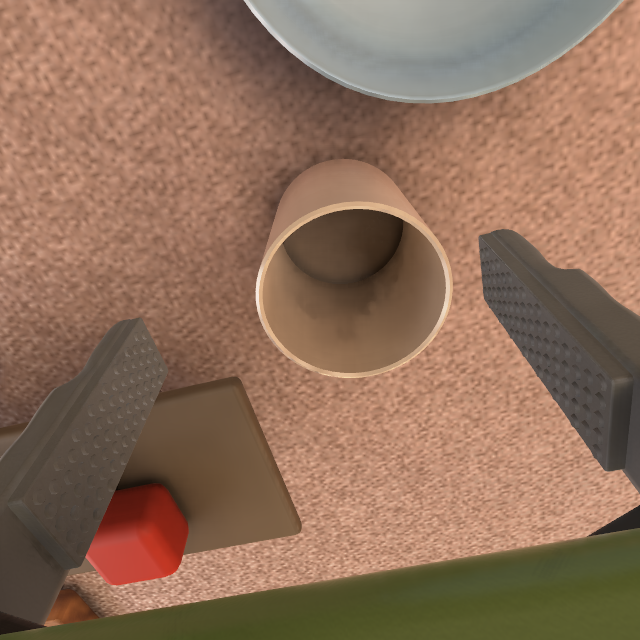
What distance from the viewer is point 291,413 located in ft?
1.07

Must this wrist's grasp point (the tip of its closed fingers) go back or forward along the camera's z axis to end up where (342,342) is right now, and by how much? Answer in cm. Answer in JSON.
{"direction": "forward", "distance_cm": 7.2}

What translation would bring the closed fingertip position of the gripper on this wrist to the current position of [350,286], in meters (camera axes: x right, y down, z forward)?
(0.020, -0.015, 0.120)

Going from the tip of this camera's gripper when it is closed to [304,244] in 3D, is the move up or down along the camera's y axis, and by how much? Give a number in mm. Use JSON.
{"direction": "up", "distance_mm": 38}

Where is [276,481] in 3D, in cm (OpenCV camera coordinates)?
(-2.4, 9.0, 26.0)

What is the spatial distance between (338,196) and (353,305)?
8.6 cm

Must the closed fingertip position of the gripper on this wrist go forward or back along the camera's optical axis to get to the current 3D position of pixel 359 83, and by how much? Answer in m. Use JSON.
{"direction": "forward", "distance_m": 0.034}

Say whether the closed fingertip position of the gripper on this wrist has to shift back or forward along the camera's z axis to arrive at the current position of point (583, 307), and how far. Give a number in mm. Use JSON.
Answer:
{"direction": "back", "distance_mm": 54}

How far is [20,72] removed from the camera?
219mm

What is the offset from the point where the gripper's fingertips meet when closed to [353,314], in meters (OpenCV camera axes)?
(0.020, 0.001, 0.093)

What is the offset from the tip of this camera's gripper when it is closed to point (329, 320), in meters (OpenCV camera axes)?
(0.007, 0.004, 0.087)

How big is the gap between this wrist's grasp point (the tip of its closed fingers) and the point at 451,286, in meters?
0.06

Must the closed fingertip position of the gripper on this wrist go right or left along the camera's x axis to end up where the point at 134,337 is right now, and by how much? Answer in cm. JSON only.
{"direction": "left", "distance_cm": 5.3}

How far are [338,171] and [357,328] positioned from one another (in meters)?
0.07

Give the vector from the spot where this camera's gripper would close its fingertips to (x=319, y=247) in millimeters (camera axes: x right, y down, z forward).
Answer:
(2, -37, 113)

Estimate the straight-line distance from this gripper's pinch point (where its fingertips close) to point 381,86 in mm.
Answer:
99

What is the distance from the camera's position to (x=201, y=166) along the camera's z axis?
0.794ft

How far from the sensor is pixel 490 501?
14.76 inches

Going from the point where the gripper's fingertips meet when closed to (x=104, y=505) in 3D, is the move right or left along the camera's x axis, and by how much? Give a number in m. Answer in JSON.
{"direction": "left", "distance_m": 0.048}

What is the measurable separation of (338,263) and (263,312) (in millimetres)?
92
